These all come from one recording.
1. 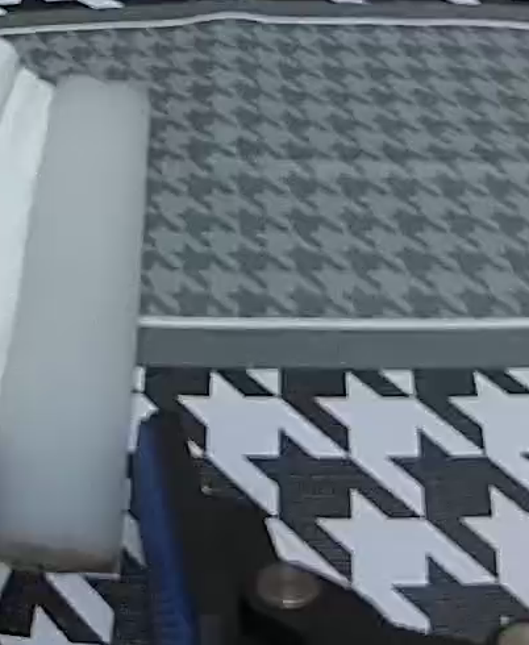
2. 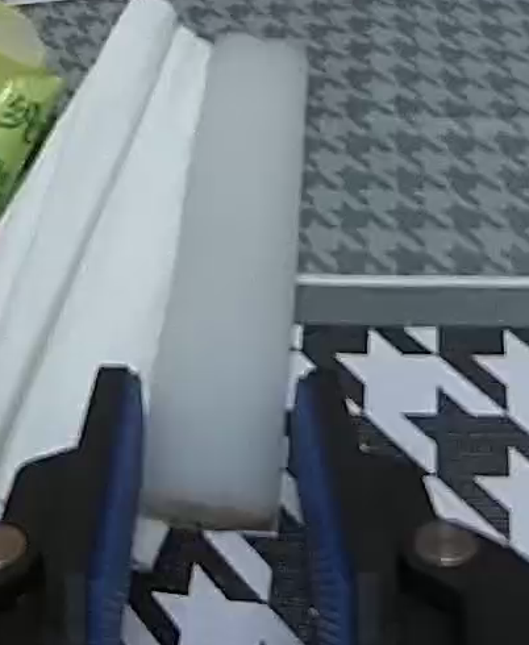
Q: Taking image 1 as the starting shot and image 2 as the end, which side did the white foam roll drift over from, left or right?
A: left
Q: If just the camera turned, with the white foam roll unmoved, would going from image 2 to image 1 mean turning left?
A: no
